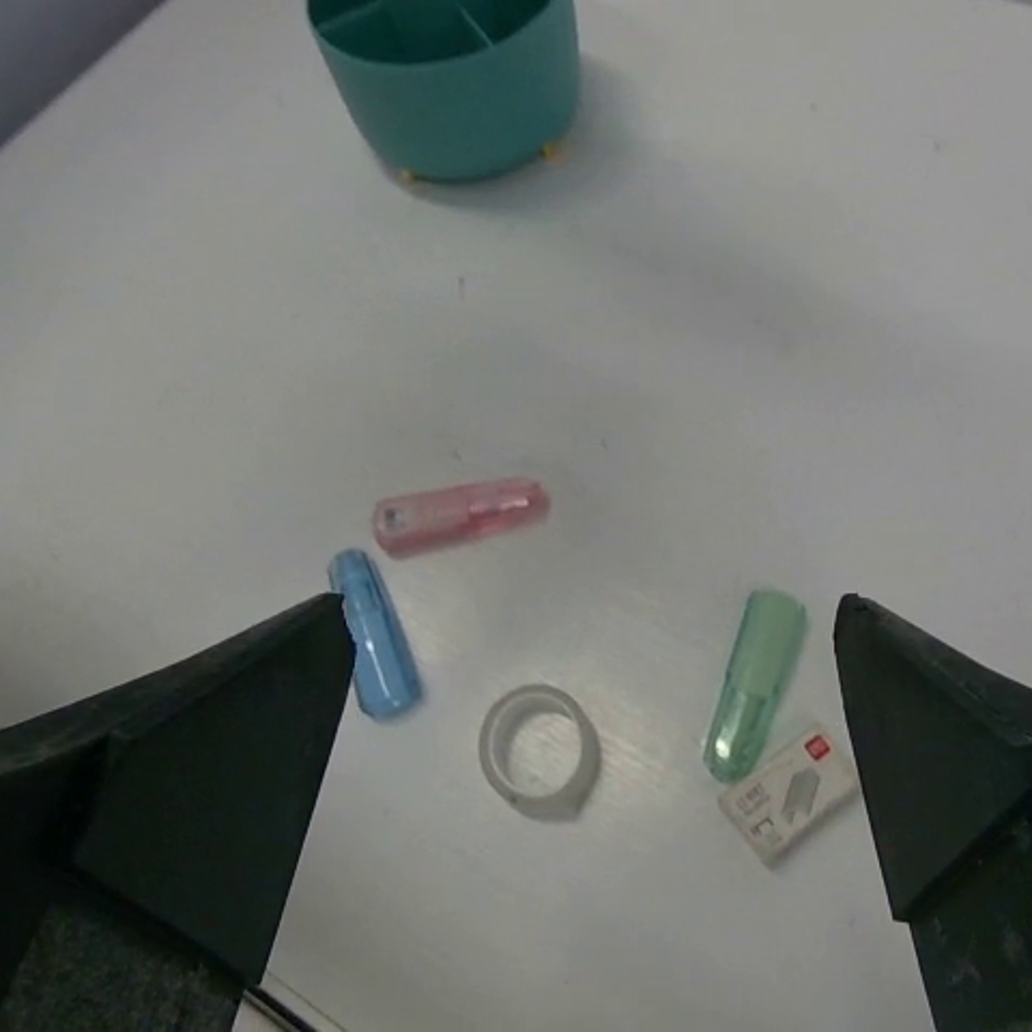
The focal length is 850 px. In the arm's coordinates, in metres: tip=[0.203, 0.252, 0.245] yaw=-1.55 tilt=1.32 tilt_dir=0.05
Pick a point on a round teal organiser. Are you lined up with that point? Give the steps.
Round teal organiser: at (459, 87)
Where the gripper would land if lowered vertically: (679, 794)
Error right in the picture: about -0.103 m
Error up in the picture: about 0.349 m
Picture right, in the arm's axes = (cos(yaw), sin(yaw)) = (cos(-1.55), sin(-1.55)) = (0.021, -1.000)
Picture up, in the arm's axes = (-sin(yaw), cos(yaw)) = (1.000, 0.021)
Move = error right * picture right + error up * picture up = -0.103 * (0.021, -1.000) + 0.349 * (1.000, 0.021) = (0.347, 0.110) m
New position = tip + move = (0.203, 0.252) + (0.347, 0.110) = (0.550, 0.362) m
Length of the move = sqrt(0.347^2 + 0.110^2) = 0.364 m
Lined up (within 0.02 m)? 0.364 >= 0.02, so no
